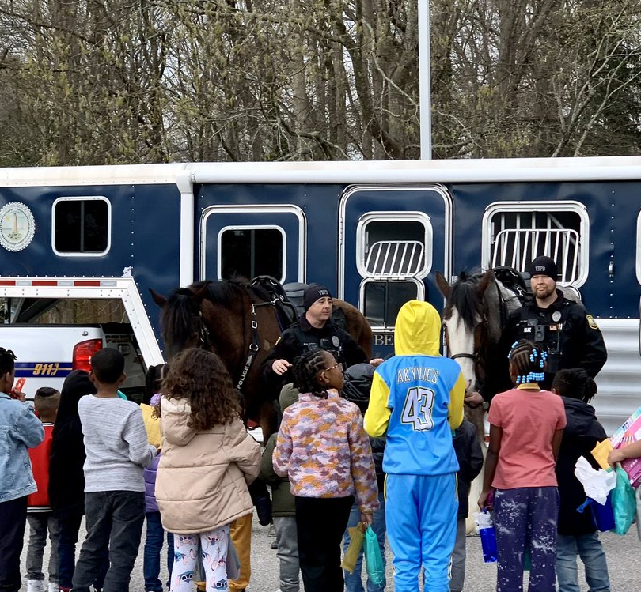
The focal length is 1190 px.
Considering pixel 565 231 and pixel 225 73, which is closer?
pixel 565 231

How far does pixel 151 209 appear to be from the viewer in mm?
11374

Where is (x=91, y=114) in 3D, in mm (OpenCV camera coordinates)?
(-3483, -2766, 18257)

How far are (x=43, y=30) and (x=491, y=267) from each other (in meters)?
14.0

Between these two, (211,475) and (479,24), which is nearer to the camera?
(211,475)

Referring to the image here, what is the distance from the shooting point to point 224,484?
6145 mm

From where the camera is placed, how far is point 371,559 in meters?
6.63

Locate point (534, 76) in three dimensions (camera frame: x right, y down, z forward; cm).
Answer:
(376, -386, 2093)

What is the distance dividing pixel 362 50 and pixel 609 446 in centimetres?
1209

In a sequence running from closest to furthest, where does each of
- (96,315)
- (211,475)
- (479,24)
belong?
(211,475), (96,315), (479,24)

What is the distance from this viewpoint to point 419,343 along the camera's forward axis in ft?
19.9

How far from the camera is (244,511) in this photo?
617 cm

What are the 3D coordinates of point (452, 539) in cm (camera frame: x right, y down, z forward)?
(66, 122, 590)

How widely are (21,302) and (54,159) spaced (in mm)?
9335

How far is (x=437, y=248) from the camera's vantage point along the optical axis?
10.7 metres

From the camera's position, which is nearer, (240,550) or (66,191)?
(240,550)

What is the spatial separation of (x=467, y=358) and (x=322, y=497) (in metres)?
2.33

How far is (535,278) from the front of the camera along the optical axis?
28.6 feet

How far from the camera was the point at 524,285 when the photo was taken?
987cm

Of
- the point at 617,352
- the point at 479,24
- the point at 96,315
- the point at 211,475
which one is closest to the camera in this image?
the point at 211,475

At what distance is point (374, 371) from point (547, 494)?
1.16 metres

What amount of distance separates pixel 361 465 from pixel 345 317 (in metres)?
3.75

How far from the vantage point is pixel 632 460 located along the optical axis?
5.83 meters
